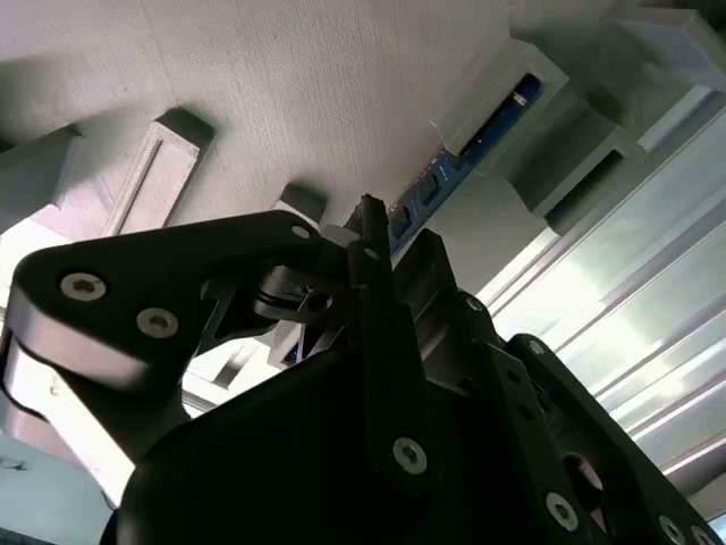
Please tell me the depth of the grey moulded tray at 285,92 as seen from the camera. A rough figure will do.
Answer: Its depth is about 15 cm.
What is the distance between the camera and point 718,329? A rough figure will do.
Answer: The depth is 20 cm.
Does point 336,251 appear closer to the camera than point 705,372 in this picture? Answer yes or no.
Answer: yes
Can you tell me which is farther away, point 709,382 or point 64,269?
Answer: point 709,382
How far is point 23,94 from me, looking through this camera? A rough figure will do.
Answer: Approximately 15 cm.
